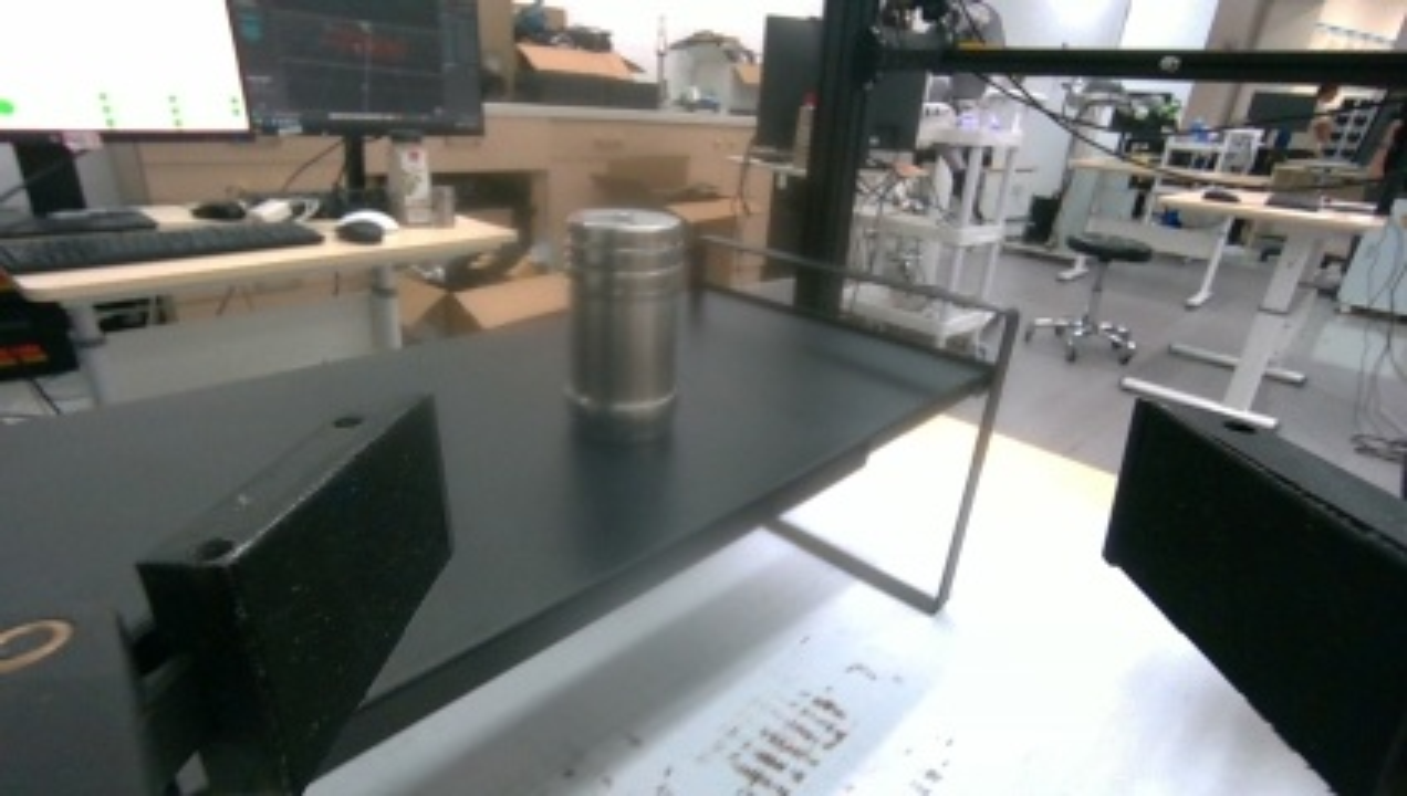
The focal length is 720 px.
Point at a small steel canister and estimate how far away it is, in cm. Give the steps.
Location: (622, 240)
Opposite edges: (572, 325), (675, 325)
Span in pixels = 675 − 572 = 103 px
Physical span ≈ 3.6 cm
Distance from the camera = focal length × physical span ÷ span in pixels = 720 × 3.6 ÷ 103 = 25.2 cm
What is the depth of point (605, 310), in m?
0.245
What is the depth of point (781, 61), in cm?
215.7
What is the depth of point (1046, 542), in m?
0.497
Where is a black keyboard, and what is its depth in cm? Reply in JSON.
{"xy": [31, 257], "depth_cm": 102.4}
